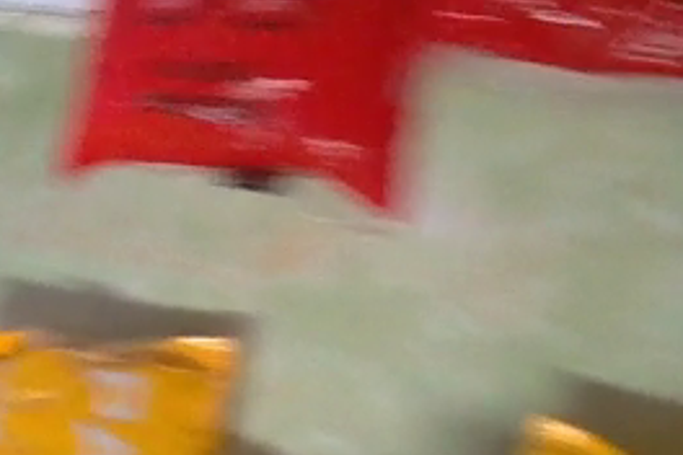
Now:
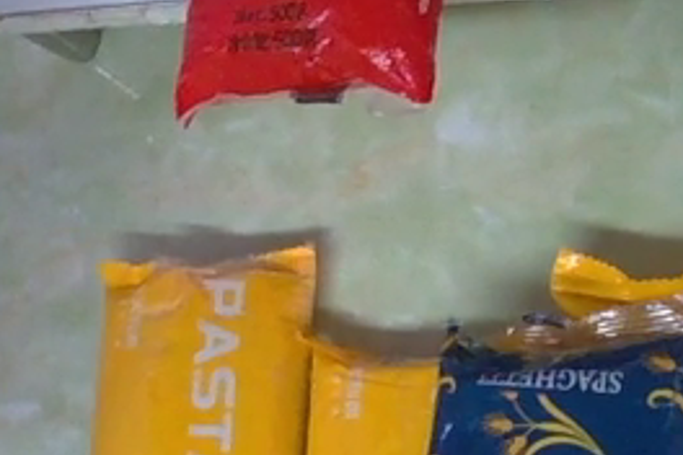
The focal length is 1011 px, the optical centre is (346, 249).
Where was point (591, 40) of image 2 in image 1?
[584, 125]
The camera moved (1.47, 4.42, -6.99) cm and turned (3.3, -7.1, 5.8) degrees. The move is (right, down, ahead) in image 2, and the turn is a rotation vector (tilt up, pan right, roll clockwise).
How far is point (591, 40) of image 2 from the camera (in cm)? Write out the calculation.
Same point in image 1: (584, 125)
Lens distortion: small
Corrected for the turn = (584, 125) rotated by (-3.3, 7.1, -5.8) degrees = (707, 150)
Shift in x = 707 − 591 = 116 px
Pixels from centre = 707 − 346 = 361 px
Depth = (focal length × move right − pixels from centre × move ahead) / shift = (1011 × 1.47 − 361 × (-6.99)) / 116 = (1486.17 − (-2523.39)) / 116 = 4009.56 / 116 = 34.6 cm
